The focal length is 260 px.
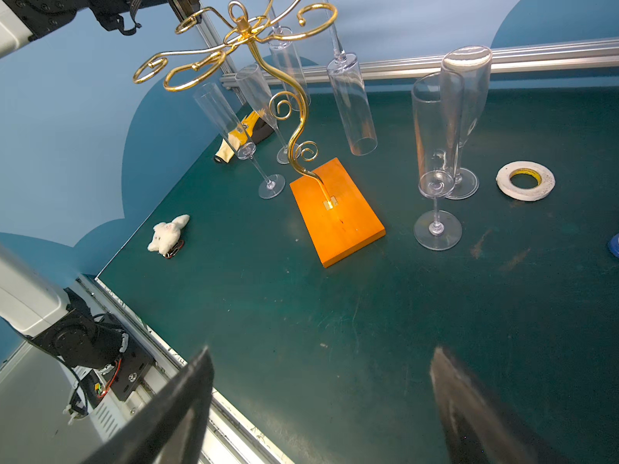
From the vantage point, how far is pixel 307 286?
1.490 ft

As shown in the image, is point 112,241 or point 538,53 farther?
point 112,241

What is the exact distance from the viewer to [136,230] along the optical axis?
739mm

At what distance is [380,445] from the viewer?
1.038 ft

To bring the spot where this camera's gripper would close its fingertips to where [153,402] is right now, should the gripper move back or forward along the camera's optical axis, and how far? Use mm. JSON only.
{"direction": "back", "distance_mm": 26}

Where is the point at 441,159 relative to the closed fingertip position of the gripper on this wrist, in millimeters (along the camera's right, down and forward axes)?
(152, -122, 196)

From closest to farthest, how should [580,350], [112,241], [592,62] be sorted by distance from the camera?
[580,350]
[592,62]
[112,241]

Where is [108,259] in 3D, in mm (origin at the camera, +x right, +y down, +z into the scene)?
(-572, 70, 769)

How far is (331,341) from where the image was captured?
1.291 feet

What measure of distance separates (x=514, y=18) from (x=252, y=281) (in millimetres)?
660

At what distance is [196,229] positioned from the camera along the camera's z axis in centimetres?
64.7

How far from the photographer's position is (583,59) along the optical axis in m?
0.40

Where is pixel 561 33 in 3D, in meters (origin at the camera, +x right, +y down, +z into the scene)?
(0.445, -0.327, 0.421)

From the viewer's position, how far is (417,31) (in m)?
0.53

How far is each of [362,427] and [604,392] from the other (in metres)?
0.25

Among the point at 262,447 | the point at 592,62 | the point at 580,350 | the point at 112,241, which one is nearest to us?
the point at 580,350

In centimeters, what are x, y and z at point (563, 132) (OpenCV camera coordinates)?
(43.1, -15.7, 41.7)

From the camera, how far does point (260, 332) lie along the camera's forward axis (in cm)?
44.4

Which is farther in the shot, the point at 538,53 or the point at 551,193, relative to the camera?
the point at 538,53

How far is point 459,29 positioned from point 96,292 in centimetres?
98.4

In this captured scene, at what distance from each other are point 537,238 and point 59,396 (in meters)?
0.86

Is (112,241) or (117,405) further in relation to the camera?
(112,241)

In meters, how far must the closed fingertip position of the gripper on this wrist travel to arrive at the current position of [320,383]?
0.31

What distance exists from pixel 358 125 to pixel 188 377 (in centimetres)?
37.7

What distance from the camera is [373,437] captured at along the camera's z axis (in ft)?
1.06

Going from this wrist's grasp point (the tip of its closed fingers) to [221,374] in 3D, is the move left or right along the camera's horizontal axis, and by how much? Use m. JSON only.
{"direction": "left", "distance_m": 0.140}

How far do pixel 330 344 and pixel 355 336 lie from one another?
39 mm
